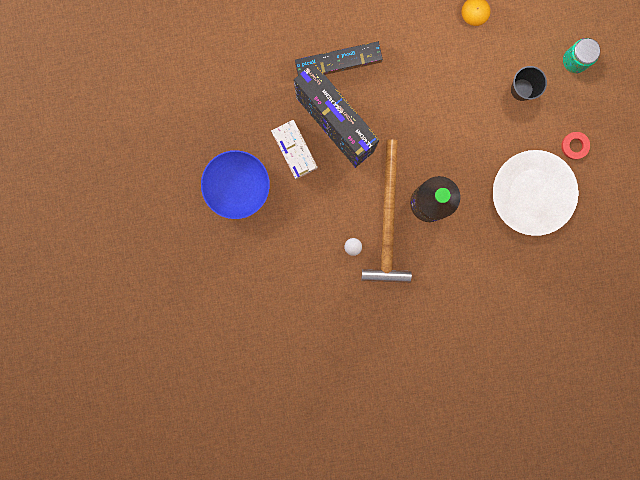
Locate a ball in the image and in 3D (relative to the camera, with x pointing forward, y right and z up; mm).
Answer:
[353, 246], at (2787, 75, -14)

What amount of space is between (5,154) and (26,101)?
12.9 cm

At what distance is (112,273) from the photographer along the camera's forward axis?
111.28 inches

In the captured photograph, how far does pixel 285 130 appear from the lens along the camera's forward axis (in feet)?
9.138

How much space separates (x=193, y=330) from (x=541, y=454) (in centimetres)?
83.2

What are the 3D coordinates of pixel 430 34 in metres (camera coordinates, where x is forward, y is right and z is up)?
(2.837, 0.250, 0.466)

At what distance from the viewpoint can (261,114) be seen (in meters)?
2.833

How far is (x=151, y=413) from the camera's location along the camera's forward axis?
2820 millimetres

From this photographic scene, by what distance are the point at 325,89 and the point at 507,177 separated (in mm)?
520

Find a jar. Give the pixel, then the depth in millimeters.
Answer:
(581, 55), 2705 millimeters

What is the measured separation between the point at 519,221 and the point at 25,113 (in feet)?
3.747

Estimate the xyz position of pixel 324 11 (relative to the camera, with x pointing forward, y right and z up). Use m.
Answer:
(2.838, 0.010, 0.518)

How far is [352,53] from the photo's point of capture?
279.6cm

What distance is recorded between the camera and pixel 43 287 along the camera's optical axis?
9.272ft

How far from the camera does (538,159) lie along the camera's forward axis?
9.239 ft

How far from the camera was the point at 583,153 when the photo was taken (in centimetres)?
281.2
